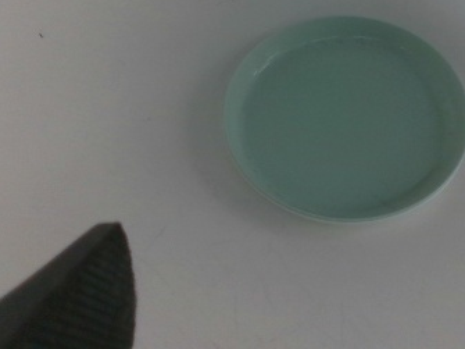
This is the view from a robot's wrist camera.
Input: Side of the green bowl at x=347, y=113 with respect to the end effector: left or right? Tell me briefly.
Output: Right!
Input: If I'm looking through this camera, how far away is the green bowl? Tell me briefly.
Output: Approximately 0.487m.
